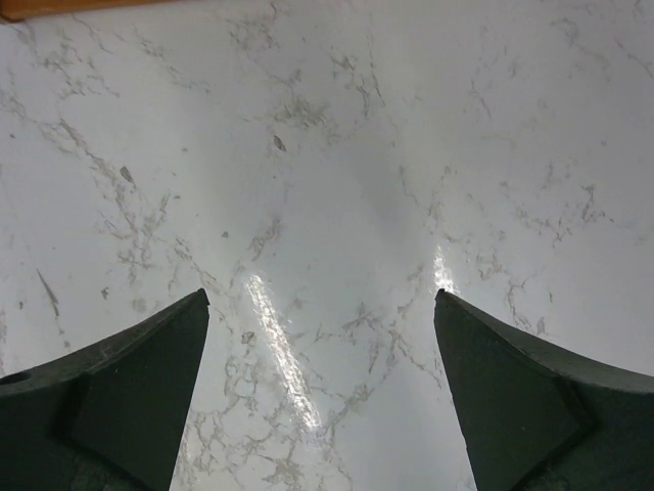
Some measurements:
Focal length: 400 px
1. The spot at x=547, y=26 — depth?
[A] 26.1in [B] 41.5in [C] 16.4in [D] 10.3in
D
2. Could you estimate how far the spot at x=362, y=34 is from the camera?
[A] 22.9in [B] 11.0in [C] 5.3in [D] 2.5in
B
3. Compute the depth of the spot at x=328, y=194 in camera coordinates.
[A] 6.4in [B] 11.6in [C] 3.5in [D] 2.0in
B
4. Looking at this photo, what's the depth of the spot at x=334, y=254?
[A] 7.6in [B] 11.7in [C] 4.9in
B
5. Which object, the spot at x=69, y=402 or the spot at x=203, y=141, has more distance to the camera?
[A] the spot at x=203, y=141 [B] the spot at x=69, y=402
A
